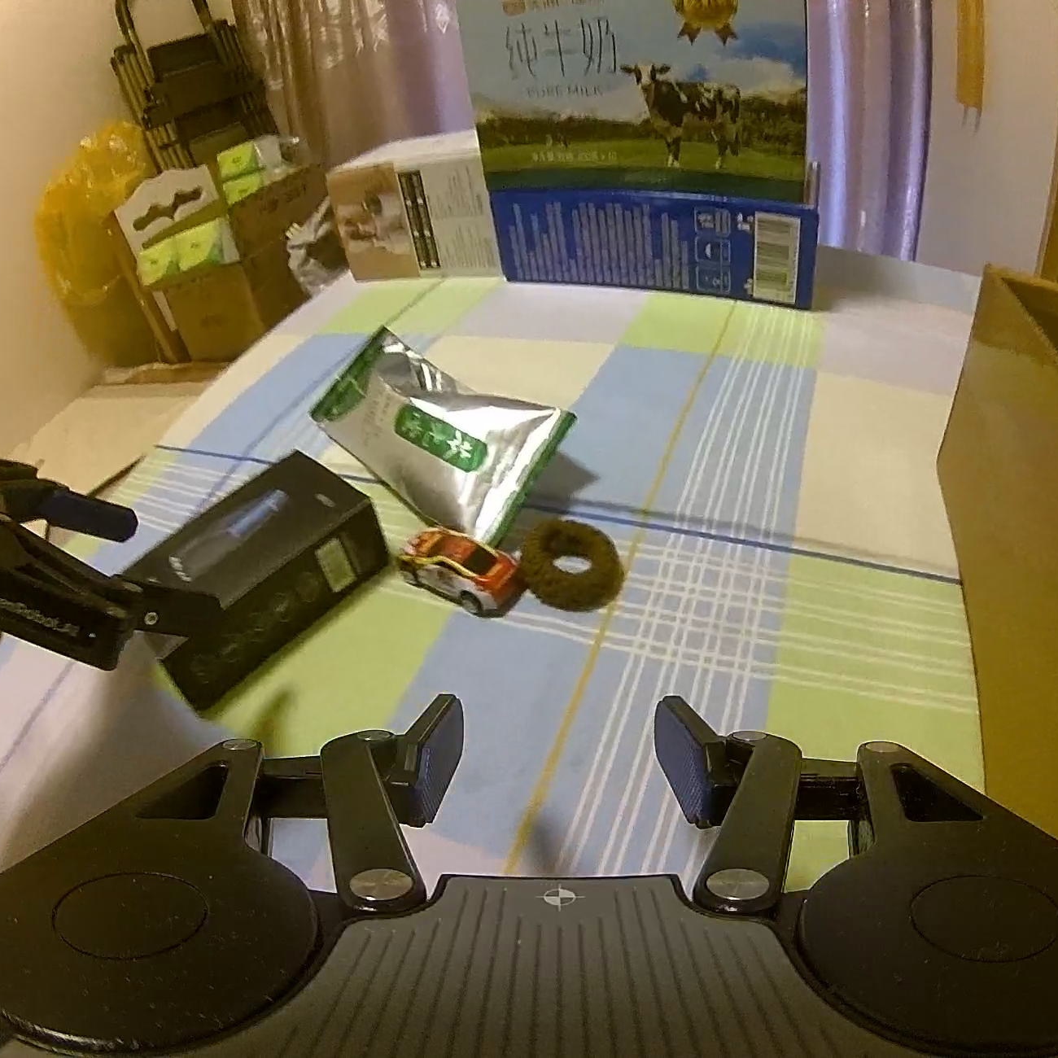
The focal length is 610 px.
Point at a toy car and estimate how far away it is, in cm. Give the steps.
Location: (448, 563)
Edge pixels: (447, 597), (475, 540)
Span in the image = √((475 − 447)² + (597 − 540)²) = 64 px
Real span ≈ 2.9 cm
Distance from the camera = focal length × real span ÷ span in the image = 610 × 2.9 ÷ 64 = 27.6 cm
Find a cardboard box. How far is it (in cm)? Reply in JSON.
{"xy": [295, 538], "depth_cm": 25.9}
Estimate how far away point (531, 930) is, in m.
0.05
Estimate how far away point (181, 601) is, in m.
0.20
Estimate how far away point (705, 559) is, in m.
0.28
